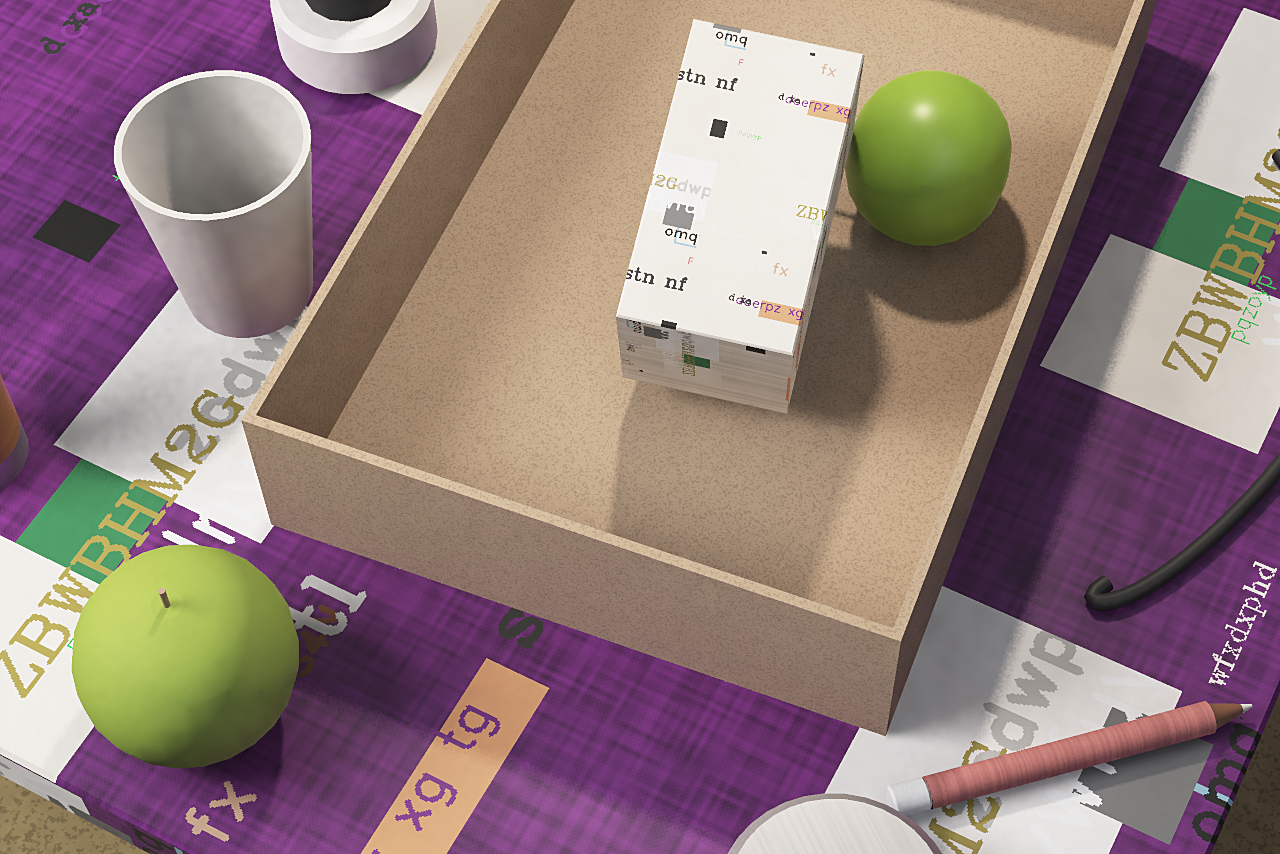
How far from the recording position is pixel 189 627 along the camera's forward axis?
2.693ft

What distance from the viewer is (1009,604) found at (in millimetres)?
906

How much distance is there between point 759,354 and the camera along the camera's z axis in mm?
874

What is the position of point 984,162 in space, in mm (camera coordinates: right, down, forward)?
(142, -109, 951)

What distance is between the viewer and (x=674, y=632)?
87.3 centimetres

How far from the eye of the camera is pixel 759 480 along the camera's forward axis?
3.071ft

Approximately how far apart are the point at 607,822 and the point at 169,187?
1.070 feet

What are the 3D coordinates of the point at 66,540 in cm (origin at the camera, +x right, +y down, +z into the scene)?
(-23.0, 4.6, 93.0)

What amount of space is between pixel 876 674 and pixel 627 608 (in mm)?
99

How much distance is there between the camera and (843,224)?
1009mm

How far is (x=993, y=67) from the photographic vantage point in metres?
1.058

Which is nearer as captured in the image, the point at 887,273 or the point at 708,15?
the point at 887,273

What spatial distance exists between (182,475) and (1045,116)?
0.413 metres

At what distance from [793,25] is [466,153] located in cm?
17.5

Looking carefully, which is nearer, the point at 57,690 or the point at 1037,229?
the point at 57,690

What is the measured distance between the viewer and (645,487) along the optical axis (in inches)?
36.82

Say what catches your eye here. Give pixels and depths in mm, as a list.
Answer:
- box (738, 215): 883 mm
- marker (1060, 757): 856 mm

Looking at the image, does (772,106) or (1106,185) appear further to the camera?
(1106,185)
